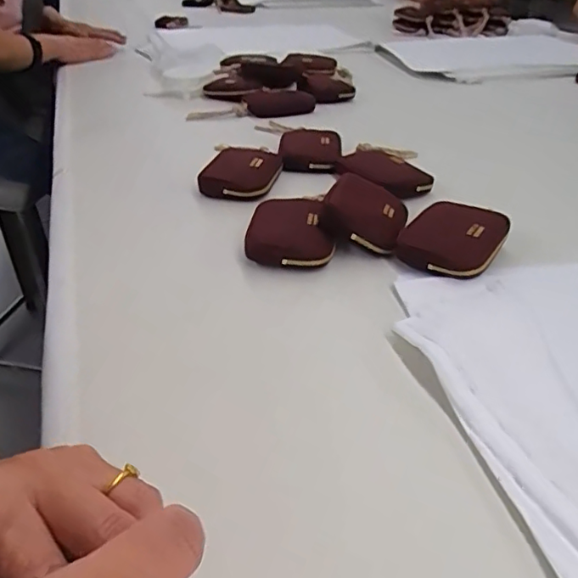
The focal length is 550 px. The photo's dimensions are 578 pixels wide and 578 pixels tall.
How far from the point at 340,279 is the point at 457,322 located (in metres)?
0.11

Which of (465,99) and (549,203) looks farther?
(549,203)

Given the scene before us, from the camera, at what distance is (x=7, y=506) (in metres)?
0.19

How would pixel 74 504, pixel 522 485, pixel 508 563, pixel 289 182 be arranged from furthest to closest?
1. pixel 289 182
2. pixel 522 485
3. pixel 508 563
4. pixel 74 504

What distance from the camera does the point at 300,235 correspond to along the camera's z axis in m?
0.52

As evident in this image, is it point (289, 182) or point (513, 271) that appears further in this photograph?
point (289, 182)

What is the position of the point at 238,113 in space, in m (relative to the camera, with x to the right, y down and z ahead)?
(-0.079, -0.274, 0.855)

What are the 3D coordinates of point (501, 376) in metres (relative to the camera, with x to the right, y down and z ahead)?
(0.143, 0.059, 0.366)

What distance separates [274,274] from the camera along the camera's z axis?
1.644 feet

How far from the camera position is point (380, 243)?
0.51m

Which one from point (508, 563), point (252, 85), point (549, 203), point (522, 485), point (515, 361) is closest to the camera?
point (508, 563)

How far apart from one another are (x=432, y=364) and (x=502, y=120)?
0.88 m

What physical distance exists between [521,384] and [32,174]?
3.630 ft

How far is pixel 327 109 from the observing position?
0.90m

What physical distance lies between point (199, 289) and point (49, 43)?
0.91 m

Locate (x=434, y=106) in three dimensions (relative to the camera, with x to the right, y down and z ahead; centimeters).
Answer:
(30.6, -38.4, 115.5)

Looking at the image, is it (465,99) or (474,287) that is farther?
(465,99)

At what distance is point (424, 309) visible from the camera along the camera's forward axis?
0.44m

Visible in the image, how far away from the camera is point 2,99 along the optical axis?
3.631ft

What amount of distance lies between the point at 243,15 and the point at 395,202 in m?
1.33

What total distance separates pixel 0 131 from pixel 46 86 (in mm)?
139

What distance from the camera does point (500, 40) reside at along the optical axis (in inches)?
52.03

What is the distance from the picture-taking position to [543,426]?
1.102ft
